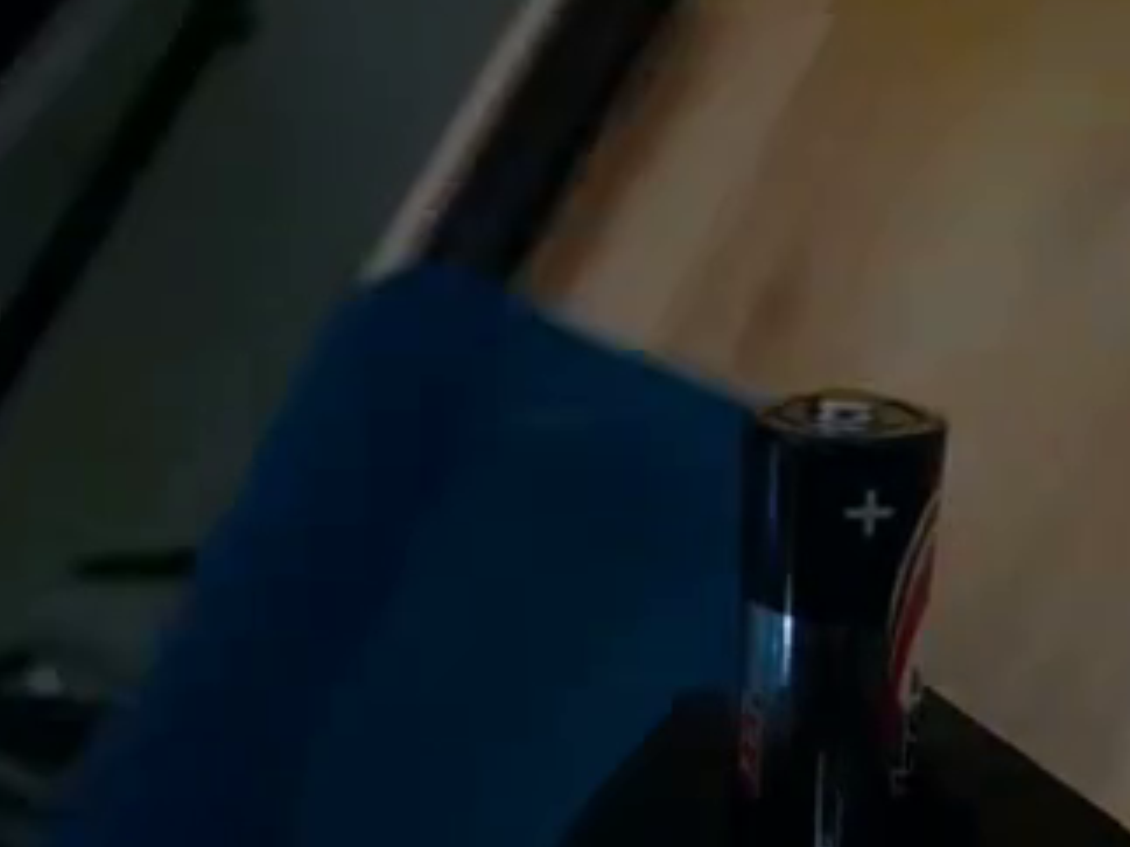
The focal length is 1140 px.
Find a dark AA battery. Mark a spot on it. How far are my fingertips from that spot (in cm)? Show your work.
Where the fingertips would meet: pixel (813, 741), depth ≈ 11.0 cm
Dark AA battery: pixel (844, 446), depth ≈ 7.3 cm
Ahead = object depth - fingertip depth = 7.3 - 11.0 = -3.7 cm
Right of the fingertips ≈ -0.1 cm
Down from the fingertips ≈ -2.5 cm
Distance = sqrt(ahead^2 + right^2 + down^2) = sqrt((-3.7)^2 + (-0.1)^2 + (-2.5)^2) = 4.5 cm
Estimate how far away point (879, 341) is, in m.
0.265
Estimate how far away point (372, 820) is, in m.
0.262
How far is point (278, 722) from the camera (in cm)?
25.8
